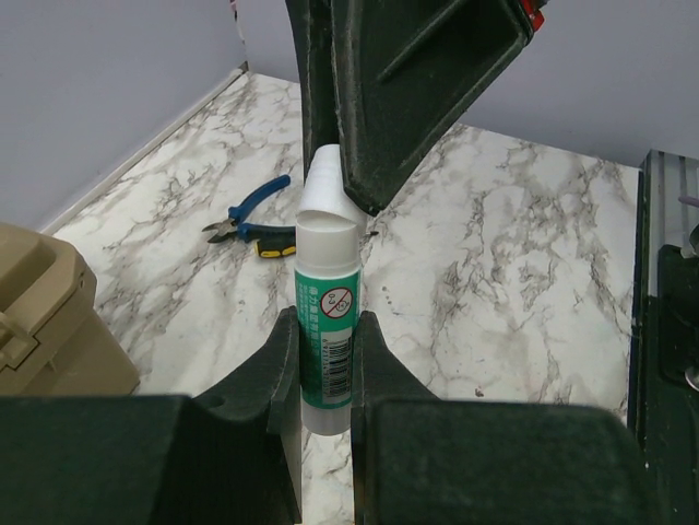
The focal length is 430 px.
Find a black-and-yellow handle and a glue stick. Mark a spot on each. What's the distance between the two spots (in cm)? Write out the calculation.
Black-and-yellow handle: at (275, 246), depth ≈ 52.4 cm
Glue stick: at (331, 223), depth ≈ 11.4 cm
Gap in the image plane ≈ 9.0 cm
Depth gap = 52.4 − 11.4 = 41.0 cm
Total distance = √(gap in the image plane² + depth gap²) = √(9.0² + 41.0²) = 42.0 cm
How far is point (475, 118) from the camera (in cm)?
74.5
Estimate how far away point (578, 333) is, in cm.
47.6
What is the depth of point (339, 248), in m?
0.115
